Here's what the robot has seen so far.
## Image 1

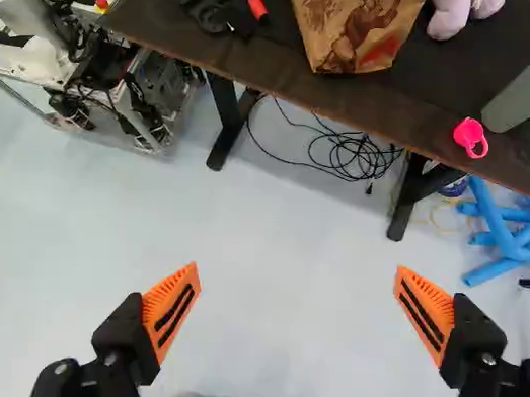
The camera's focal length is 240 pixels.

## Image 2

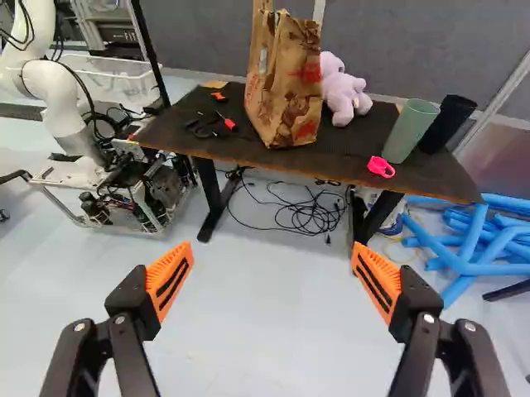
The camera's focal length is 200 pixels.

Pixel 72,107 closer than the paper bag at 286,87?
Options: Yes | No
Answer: No
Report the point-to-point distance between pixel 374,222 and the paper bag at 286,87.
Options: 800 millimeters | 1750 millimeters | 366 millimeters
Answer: 800 millimeters
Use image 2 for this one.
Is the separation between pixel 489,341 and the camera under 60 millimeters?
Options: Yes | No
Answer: No
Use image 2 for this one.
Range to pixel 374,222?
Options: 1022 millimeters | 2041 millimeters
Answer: 1022 millimeters
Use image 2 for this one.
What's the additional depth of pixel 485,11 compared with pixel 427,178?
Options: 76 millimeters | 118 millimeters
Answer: 118 millimeters
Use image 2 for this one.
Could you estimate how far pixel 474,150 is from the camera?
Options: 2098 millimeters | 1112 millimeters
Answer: 1112 millimeters
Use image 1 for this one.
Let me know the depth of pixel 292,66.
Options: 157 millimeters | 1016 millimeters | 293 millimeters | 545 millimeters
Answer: 545 millimeters
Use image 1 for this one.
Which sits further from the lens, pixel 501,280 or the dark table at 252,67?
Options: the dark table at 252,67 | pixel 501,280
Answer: pixel 501,280
